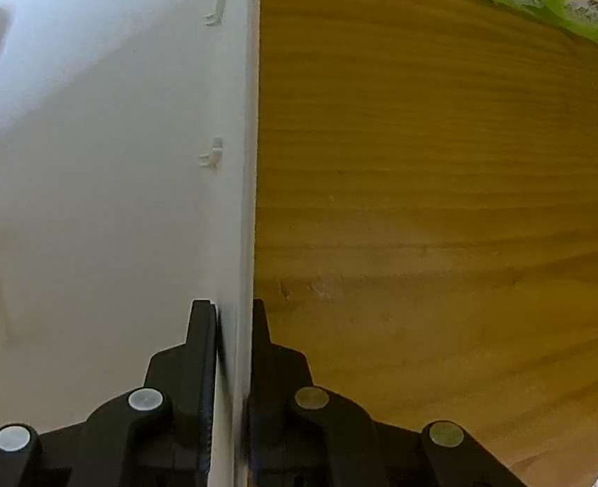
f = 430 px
<question>What's the distance from my viewpoint to the spot at (x=585, y=61)?</question>
<answer>20.6 centimetres</answer>
<question>Which is the far one, the spot at (x=97, y=382) or the spot at (x=371, y=295)?</question>
<answer>the spot at (x=371, y=295)</answer>
<question>Distance of the spot at (x=523, y=443) from the lens?</question>
<answer>20.5 centimetres</answer>
<question>Tell me how far into the scene the spot at (x=8, y=153) sits, measured from the camera.</question>
<answer>14.2 centimetres</answer>
